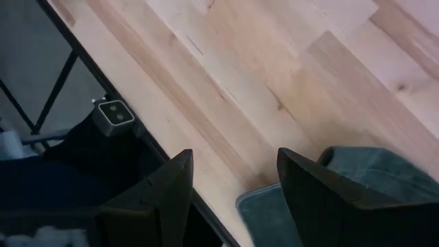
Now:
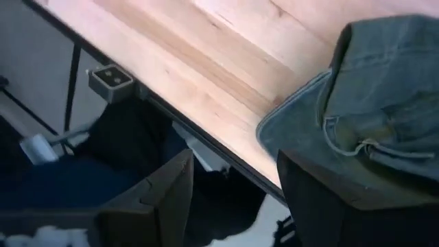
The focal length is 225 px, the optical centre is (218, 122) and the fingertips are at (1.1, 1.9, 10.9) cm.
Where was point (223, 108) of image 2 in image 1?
[210, 167]
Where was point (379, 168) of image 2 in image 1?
out of view
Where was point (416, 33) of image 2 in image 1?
[381, 162]
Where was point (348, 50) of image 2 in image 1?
[330, 163]
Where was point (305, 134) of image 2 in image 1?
[279, 214]
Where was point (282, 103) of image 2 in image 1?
[265, 186]
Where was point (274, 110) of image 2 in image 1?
[257, 189]
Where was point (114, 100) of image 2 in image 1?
[111, 134]
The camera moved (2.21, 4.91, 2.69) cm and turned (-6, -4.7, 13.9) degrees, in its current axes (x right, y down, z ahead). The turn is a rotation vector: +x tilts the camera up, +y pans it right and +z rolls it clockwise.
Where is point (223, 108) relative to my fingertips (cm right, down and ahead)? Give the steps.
Match in image 1: (210, 167)
Lens distortion: small
With the camera's turn undone = (210, 167) rotated by (6, 4.7, -13.9) degrees = (236, 142)
Disparity in y = 142 - 108 = 34 px
Pixels from centre = 142 - 122 = 20 px
Depth = (focal length * move down - pixels from centre * move ahead) / disparity = (225 * 4.91 - 20 * 2.69) / 34 = (1104.75 - 53.8) / 34 = 1050.95 / 34 = 30.9 cm
Right of the camera = (x - centre x) * depth / focal length = (223 - 218) * 30.9 / 225 = 0.7 cm
Down from the camera = (y - centre y) * depth / focal length = (108 - 122) * 30.9 / 225 = -1.9 cm
From the fingertips = (right, down, depth) - fingertips = (0.7, -1.9, 30.9) - (1.1, 1.9, 10.9) = (-0.4, -3.8, 20.0) cm
Between the fingers? no
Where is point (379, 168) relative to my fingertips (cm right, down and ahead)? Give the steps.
Match in image 1: out of view, so can't triangulate
Estimated depth: about 24.1 cm
Right of the camera: about 17.5 cm
Down from the camera: about 5.0 cm
From the fingertips = (right, down, depth) - fingertips = (17.5, 5.0, 24.1) - (1.1, 1.9, 10.9) = (16.4, 3.1, 13.2) cm
Between the fingers? no
